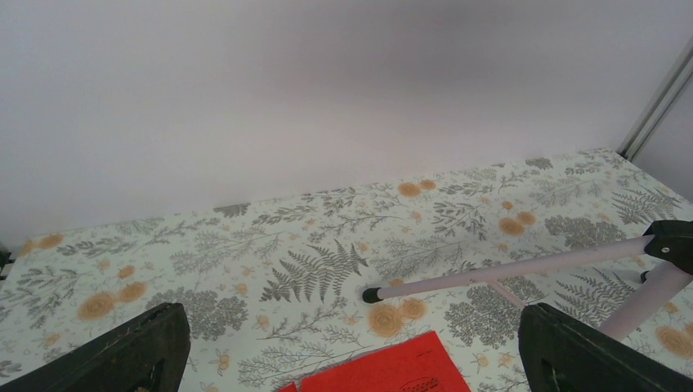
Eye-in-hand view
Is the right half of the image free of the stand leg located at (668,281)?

no

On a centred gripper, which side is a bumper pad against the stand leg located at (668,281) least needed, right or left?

left

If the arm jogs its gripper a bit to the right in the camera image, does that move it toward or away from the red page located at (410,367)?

toward

